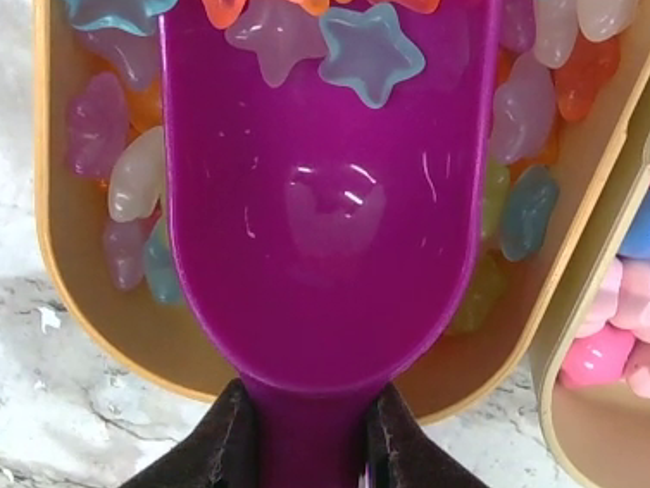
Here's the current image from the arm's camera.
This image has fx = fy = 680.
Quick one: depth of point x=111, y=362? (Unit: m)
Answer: 0.209 m
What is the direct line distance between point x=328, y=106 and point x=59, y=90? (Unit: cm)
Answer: 4.9 cm
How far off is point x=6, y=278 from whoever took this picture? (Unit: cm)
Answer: 19.8 cm
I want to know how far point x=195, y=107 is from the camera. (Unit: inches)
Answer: 5.1 in
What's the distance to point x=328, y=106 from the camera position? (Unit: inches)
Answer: 5.3 in
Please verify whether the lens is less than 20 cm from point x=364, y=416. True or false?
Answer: true
